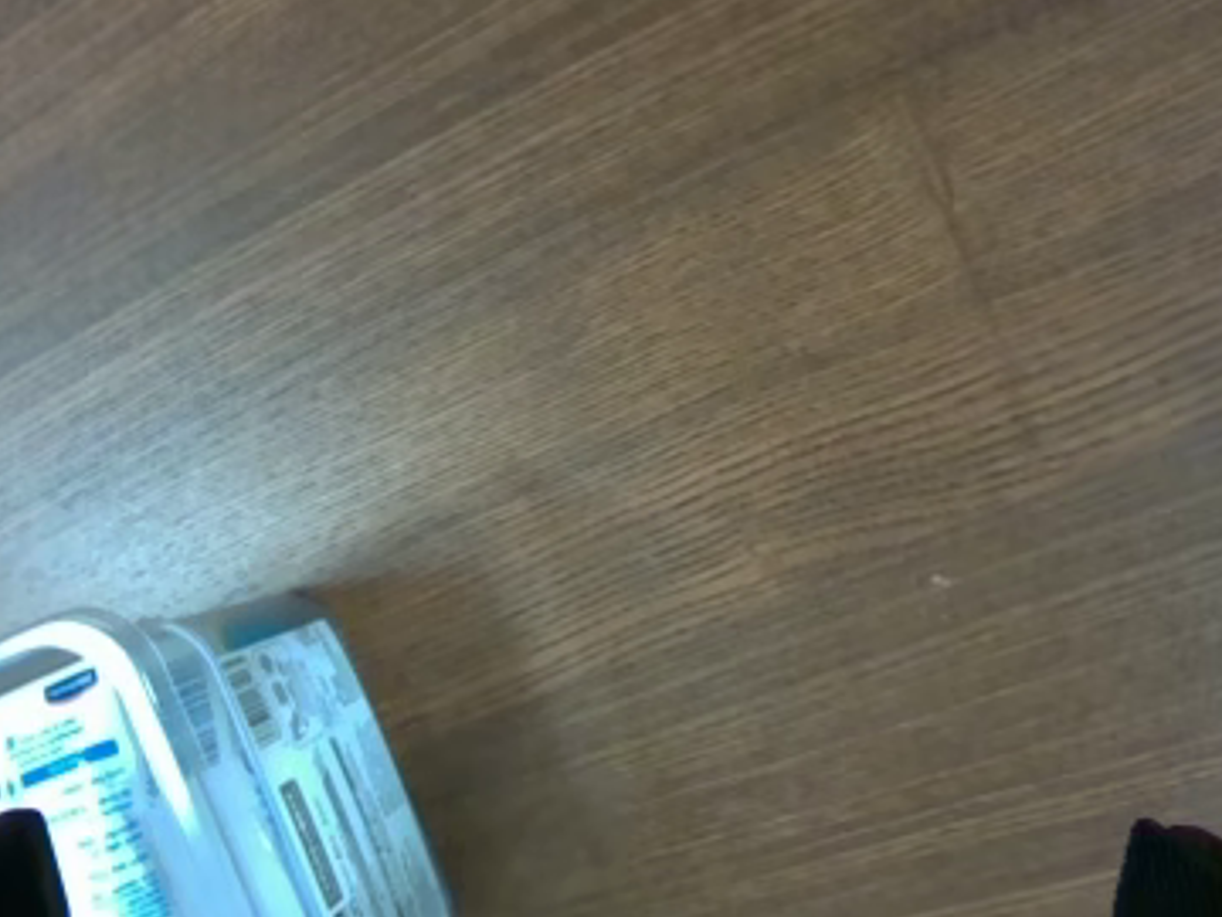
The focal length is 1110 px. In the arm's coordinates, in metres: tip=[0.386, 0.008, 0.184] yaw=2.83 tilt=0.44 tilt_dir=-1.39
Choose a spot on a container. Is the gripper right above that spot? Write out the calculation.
Container: pixel (178, 735)
Where the gripper would land: (788, 571)
Error right in the image ≈ -0.124 m
Error up in the image ≈ -0.029 m
Image right, in the arm's axes = (cos(yaw), sin(yaw)) = (cos(2.83), sin(2.83)) = (-0.952, 0.307)
Image up, in the arm's axes = (-sin(yaw), cos(yaw)) = (-0.307, -0.952)
Move = error right × image right + error up × image up = -0.124 × (-0.952, 0.307) + (-0.029) × (-0.307, -0.952) = (0.127, -0.010) m
Goal = tip + move = (0.386, 0.008) + (0.127, -0.010) = (0.513, -0.002) m
Length of the move = √(0.127² + (-0.010)²) = 0.127 m
Lined up (within 0.02 m)? 0.127 ≥ 0.02, so no
